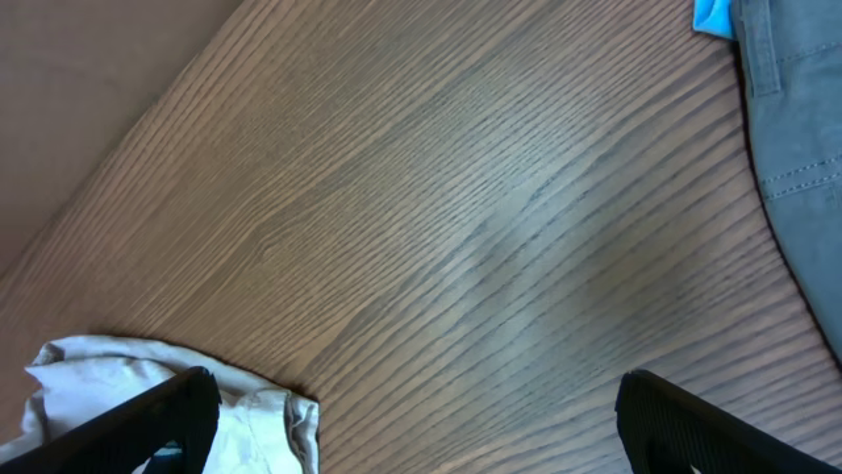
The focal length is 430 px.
How far do I shift left or right to line up with the cloth near column 95, row 370, in cm?
Close to 28.7 centimeters left.
Estimate the distance from the camera to the cloth near column 95, row 370. Report lengths in cm.
Depth: 37.5 centimeters.
